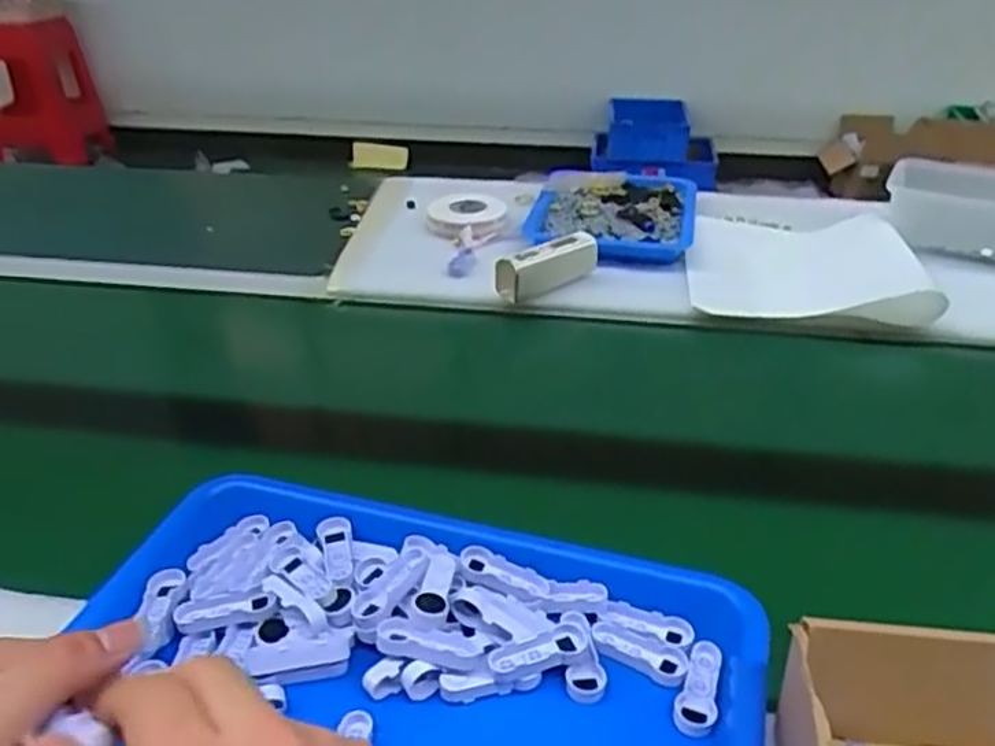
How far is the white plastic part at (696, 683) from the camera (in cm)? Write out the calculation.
Opposite edges: (701, 640), (694, 736)
Real size ~ 4.8 cm
Apparent size = sqrt((701 - 694)**2 + (736 - 640)**2) = 96 px
Focal length ~ 820 px
Distance from the camera = focal length * real size / apparent size = 820 * 4.8 / 96 = 41.0 cm
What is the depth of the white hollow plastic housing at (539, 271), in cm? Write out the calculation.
Opposite edges: (495, 286), (597, 248)
Real size ~ 10.3 cm
Apparent size = sqrt((597 - 495)**2 + (286 - 248)**2) = 109 px
Distance from the camera = focal length * real size / apparent size = 820 * 10.3 / 109 = 77.5 cm
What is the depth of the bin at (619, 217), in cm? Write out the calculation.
Opposite edges: (526, 217), (694, 229)
Real size ~ 18.5 cm
Apparent size = sqrt((694 - 526)**2 + (229 - 217)**2) = 168 px
Distance from the camera = focal length * real size / apparent size = 820 * 18.5 / 168 = 90.3 cm
